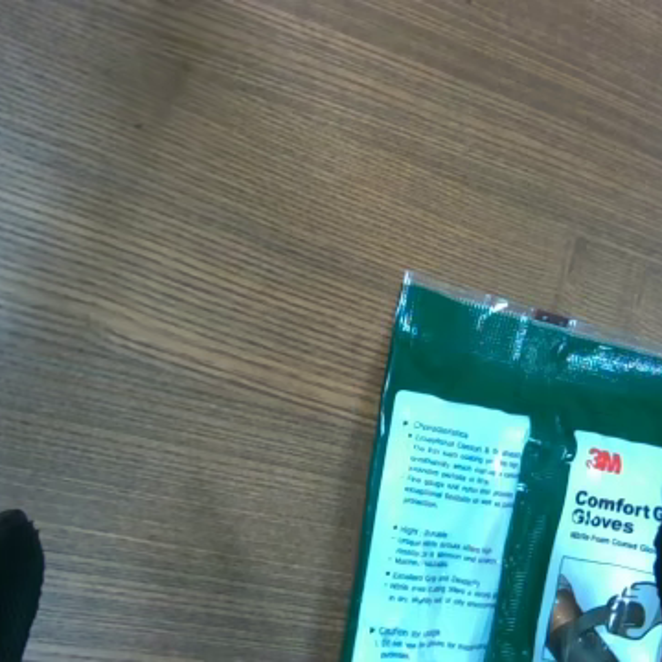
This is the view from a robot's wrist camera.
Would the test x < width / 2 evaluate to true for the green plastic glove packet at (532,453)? no
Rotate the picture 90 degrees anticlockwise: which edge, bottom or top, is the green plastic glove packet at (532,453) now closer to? top
